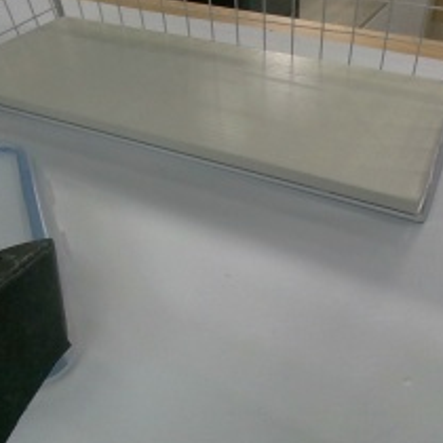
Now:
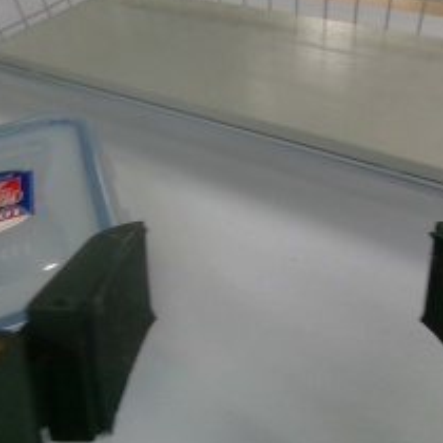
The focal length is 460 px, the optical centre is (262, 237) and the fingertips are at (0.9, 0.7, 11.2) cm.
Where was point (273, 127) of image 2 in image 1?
[210, 152]
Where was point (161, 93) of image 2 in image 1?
[106, 121]
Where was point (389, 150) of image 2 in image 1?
[318, 173]
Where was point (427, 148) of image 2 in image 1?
[351, 170]
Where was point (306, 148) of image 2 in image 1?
[244, 171]
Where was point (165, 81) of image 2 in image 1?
[110, 109]
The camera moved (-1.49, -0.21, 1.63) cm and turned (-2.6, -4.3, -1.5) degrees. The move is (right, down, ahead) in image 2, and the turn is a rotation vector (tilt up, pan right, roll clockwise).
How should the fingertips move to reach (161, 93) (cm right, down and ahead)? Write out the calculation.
In image 1: (106, 121)
Lens distortion: small
With the camera's turn undone = (106, 121) rotated by (2.6, 4.3, 1.5) degrees = (145, 98)
Disparity in x = 145 - 161 = -16 px
Pixels from centre = 145 - 262 = -117 px
Depth = (focal length * move right - pixels from centre * move ahead) / disparity = (460 * (-1.49) - (-117) * 1.63) / (-16) = (-685.4 - (-190.71)) / (-16) = -494.69 / (-16) = 30.9 cm
Right of the camera = (x - centre x) * depth / focal length = (161 - 262) * 30.9 / 460 = -6.8 cm
Down from the camera = (y - centre y) * depth / focal length = (93 - 237) * 30.9 / 460 = -9.7 cm
From the fingertips = (right, down, depth) - fingertips = (-6.8, -9.7, 30.9) - (0.9, 0.7, 11.2) = (-7.7, -10.4, 19.7) cm
Is that point where the fingertips would close? no
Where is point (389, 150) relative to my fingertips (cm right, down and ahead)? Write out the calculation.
In image 1: (318, 173)
Lens distortion: small
With the camera's turn undone = (318, 173) rotated by (2.6, 4.3, 1.5) degrees = (356, 153)
Disparity in x = 356 - 389 = -33 px
Pixels from centre = 356 - 262 = 94 px
Depth = (focal length * move right - pixels from centre * move ahead) / disparity = (460 * (-1.49) - 94 * 1.63) / (-33) = (-685.4 - 153.22) / (-33) = -838.62 / (-33) = 25.4 cm
Right of the camera = (x - centre x) * depth / focal length = (389 - 262) * 25.4 / 460 = 7.0 cm
Down from the camera = (y - centre y) * depth / focal length = (150 - 237) * 25.4 / 460 = -4.8 cm
From the fingertips = (right, down, depth) - fingertips = (7.0, -4.8, 25.4) - (0.9, 0.7, 11.2) = (6.1, -5.5, 14.2) cm
Is that point where the fingertips would close? no
